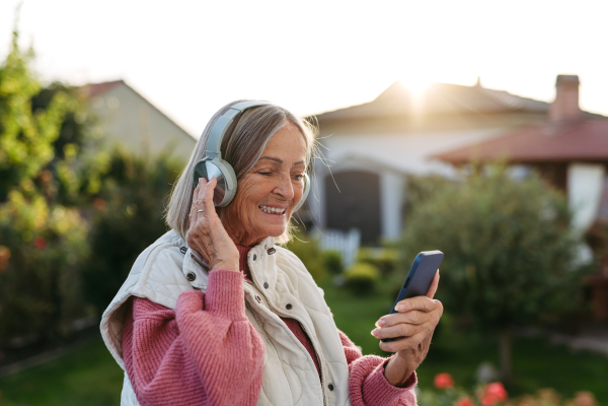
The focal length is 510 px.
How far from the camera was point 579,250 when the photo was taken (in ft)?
22.3

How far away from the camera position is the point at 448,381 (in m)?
4.29

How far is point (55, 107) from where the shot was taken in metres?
7.94

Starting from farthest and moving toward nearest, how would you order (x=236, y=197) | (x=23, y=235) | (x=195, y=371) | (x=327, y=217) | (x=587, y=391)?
(x=327, y=217), (x=23, y=235), (x=587, y=391), (x=236, y=197), (x=195, y=371)

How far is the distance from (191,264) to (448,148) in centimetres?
1575

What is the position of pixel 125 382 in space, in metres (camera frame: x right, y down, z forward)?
(-0.52, 0.52, 1.48)

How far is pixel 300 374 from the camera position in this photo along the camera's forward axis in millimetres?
1459

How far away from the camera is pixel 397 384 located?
1.62m

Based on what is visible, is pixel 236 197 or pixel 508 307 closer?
pixel 236 197

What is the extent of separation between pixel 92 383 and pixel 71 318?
5.11ft

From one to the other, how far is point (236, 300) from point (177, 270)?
8.6 inches

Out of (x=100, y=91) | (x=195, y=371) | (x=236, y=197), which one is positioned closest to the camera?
(x=195, y=371)

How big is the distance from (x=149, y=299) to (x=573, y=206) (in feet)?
22.0

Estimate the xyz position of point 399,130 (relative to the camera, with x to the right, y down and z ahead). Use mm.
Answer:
(3165, -2395, 16938)

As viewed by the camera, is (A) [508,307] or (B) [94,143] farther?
(B) [94,143]

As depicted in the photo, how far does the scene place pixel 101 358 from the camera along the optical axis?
6.69 m

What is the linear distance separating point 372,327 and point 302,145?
22.6ft

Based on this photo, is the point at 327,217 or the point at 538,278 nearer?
the point at 538,278

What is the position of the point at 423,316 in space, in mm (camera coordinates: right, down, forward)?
(344, 327, 1482)

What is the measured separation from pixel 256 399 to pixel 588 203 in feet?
28.2

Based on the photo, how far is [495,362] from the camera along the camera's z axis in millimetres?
6988

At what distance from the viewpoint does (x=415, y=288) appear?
148 centimetres

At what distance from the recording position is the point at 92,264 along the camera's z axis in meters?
6.48
